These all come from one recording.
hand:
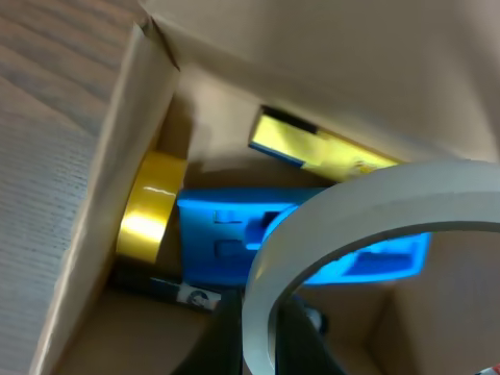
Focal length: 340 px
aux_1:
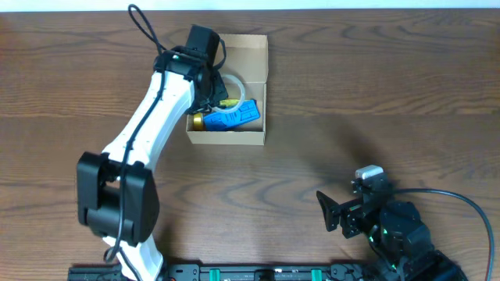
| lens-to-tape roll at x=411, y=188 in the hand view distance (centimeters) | 6.1 |
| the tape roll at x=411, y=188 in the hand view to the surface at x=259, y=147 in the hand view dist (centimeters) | 12.7 |
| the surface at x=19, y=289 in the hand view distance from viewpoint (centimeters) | 20.0 |
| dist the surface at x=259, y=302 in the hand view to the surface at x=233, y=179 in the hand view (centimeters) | 12.6 |
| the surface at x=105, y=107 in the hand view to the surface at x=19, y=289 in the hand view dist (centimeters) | 12.0 |
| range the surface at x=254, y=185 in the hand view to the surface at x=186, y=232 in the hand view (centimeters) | 4.9 |
